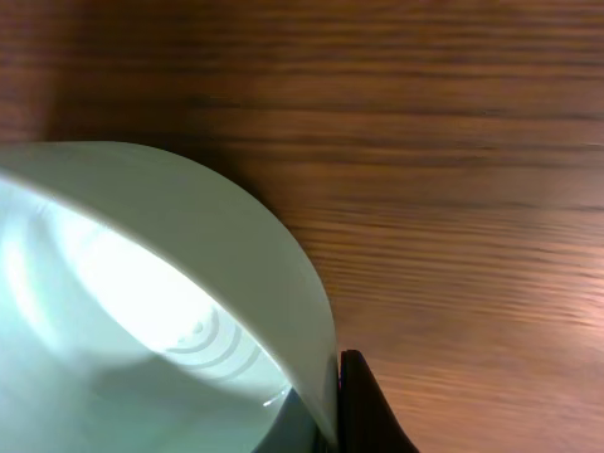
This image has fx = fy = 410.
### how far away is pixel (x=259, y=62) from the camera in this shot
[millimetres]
roughly 91 mm

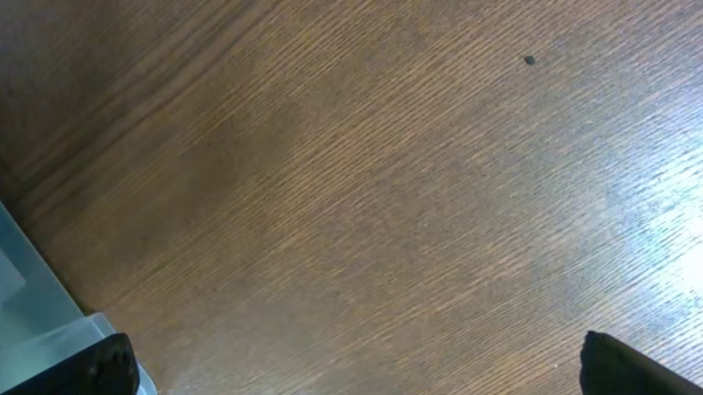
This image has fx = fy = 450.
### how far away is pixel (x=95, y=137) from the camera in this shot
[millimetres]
roughly 261 mm

